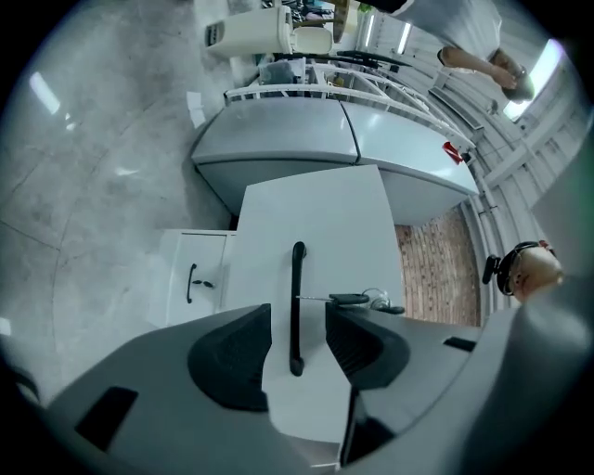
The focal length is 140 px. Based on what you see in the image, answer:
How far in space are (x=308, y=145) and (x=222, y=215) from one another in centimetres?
65.8

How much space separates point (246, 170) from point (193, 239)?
347 mm

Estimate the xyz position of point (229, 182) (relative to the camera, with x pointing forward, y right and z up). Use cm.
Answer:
(61.0, -33.9, 24.6)

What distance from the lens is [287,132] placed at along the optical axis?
488 mm

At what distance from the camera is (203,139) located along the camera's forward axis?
47.4 cm

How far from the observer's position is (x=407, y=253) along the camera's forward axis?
0.970 metres

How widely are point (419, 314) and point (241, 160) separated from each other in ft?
4.875

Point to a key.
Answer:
(348,300)

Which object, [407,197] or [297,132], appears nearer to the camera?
[297,132]

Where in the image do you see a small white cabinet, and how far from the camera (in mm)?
(200, 270), 346 mm

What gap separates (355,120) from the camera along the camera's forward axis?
539 mm

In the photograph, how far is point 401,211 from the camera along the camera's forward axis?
0.791 meters

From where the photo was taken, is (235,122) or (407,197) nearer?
(235,122)

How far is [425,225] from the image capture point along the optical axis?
1.073m

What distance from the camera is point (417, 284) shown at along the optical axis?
34.75 inches

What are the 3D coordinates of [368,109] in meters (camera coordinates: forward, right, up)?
(0.610, 0.387, 0.723)

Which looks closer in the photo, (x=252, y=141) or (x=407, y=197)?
(x=252, y=141)

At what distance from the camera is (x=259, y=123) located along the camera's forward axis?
508 millimetres

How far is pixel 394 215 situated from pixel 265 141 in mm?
896
